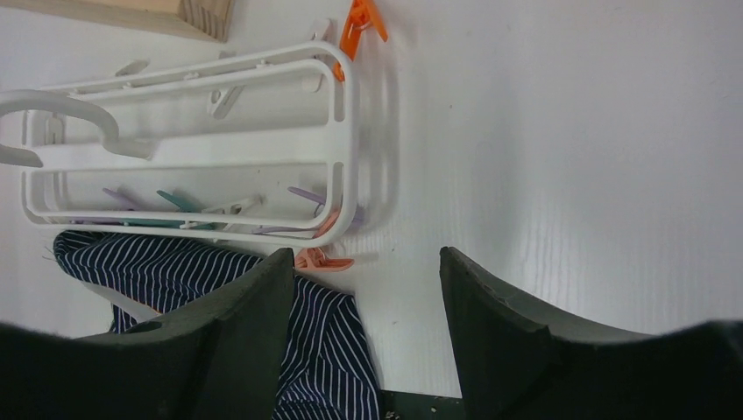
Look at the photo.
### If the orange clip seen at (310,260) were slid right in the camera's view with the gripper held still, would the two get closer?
yes

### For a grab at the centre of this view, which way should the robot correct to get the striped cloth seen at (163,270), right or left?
left

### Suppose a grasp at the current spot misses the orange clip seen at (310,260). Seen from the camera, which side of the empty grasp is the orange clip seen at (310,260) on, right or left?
left

